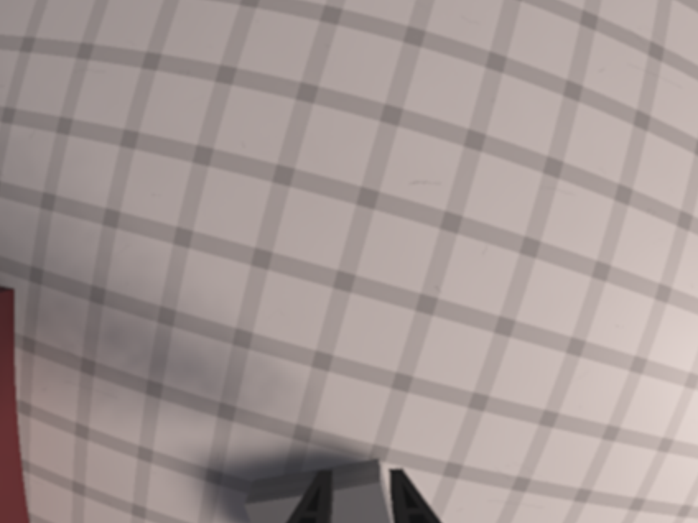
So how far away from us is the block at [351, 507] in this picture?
7 inches.

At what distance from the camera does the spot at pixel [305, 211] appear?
7 inches.

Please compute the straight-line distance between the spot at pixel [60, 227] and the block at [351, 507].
6 inches.

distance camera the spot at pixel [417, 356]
7 inches.

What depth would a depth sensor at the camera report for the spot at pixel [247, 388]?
7 inches.

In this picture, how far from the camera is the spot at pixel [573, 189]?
7 inches.

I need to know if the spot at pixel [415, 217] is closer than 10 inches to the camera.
Yes.

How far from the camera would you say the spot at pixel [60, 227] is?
7 inches.

